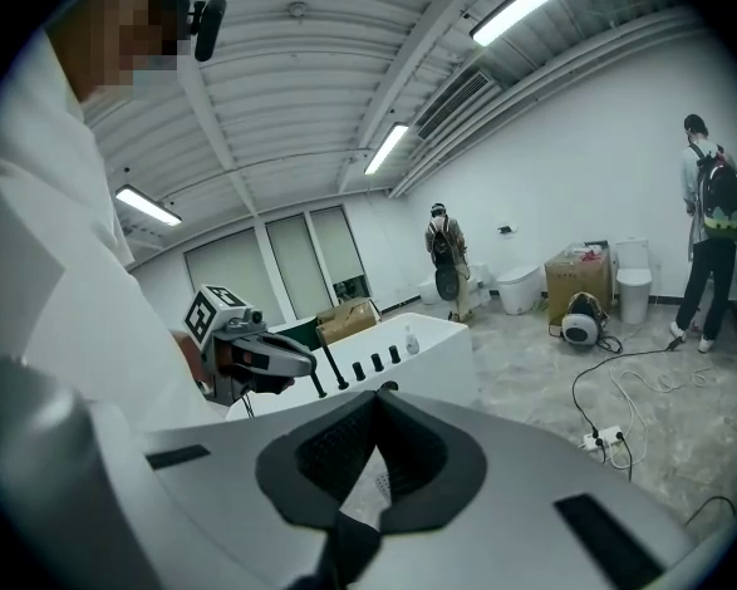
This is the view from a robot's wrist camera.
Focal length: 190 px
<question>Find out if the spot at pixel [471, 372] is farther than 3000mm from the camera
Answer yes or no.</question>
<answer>no</answer>
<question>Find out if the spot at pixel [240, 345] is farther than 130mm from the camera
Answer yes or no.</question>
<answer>yes</answer>
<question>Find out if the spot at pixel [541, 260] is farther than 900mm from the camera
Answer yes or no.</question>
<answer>yes</answer>
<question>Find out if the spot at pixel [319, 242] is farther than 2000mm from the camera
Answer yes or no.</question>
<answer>yes</answer>
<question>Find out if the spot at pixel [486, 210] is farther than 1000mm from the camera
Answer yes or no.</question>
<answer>yes</answer>
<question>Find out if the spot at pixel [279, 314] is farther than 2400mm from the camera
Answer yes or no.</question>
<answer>yes</answer>
